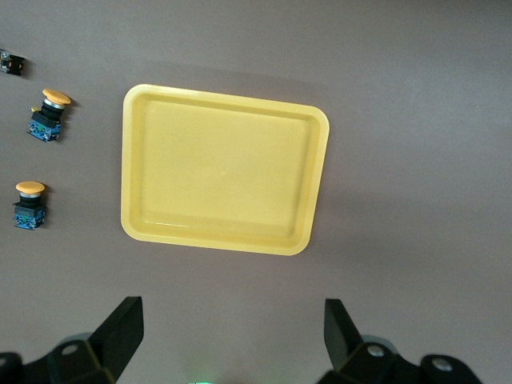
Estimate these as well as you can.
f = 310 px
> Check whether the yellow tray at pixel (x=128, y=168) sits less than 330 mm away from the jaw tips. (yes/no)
No.
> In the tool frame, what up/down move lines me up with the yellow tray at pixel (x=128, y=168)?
Up by 60 mm.
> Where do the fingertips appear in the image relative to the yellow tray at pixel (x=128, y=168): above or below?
Below.
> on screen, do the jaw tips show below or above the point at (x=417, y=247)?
Below.
